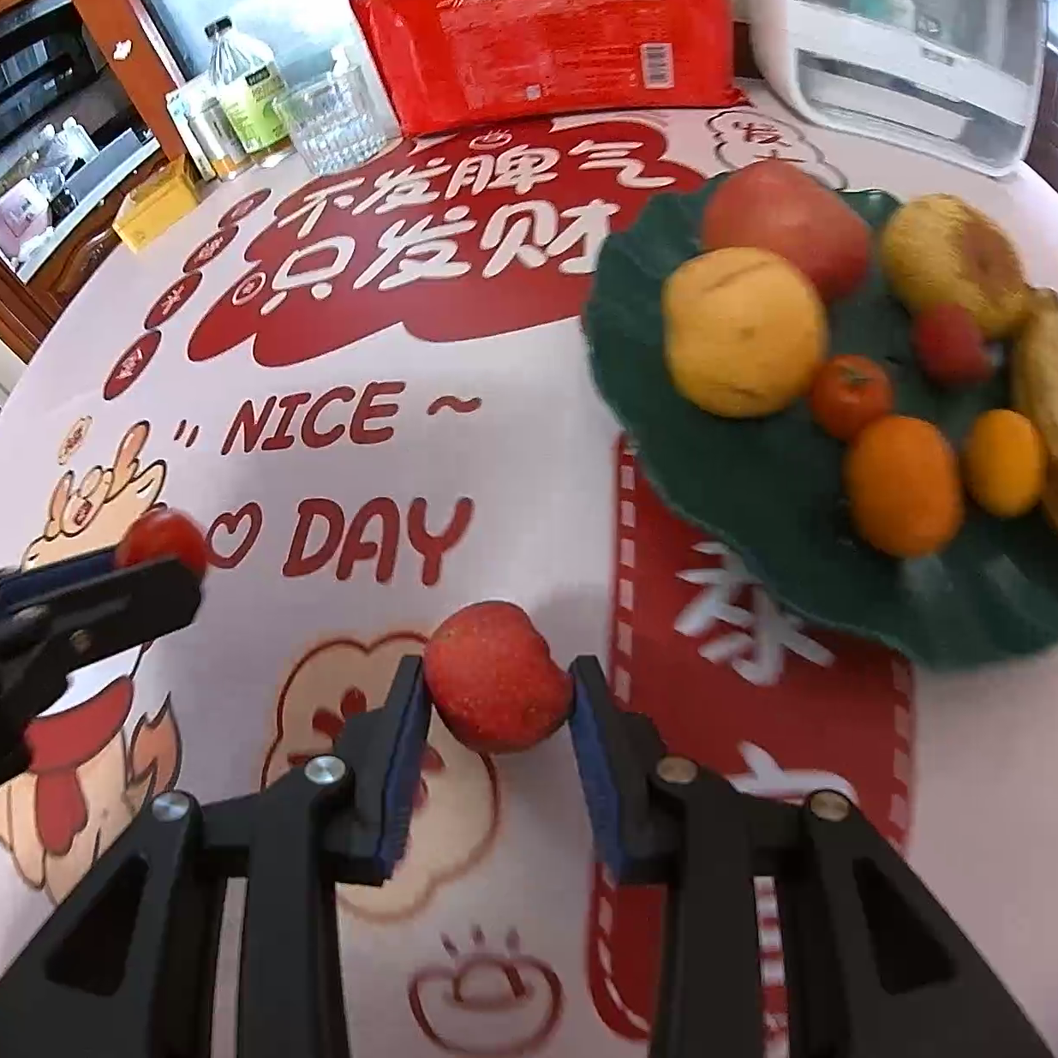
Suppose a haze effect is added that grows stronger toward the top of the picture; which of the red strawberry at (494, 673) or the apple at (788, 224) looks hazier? the apple
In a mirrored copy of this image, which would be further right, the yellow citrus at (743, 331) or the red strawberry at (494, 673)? the red strawberry
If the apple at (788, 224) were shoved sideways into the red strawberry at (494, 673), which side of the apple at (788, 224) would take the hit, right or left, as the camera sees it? left
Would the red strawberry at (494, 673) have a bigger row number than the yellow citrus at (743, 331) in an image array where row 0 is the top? yes
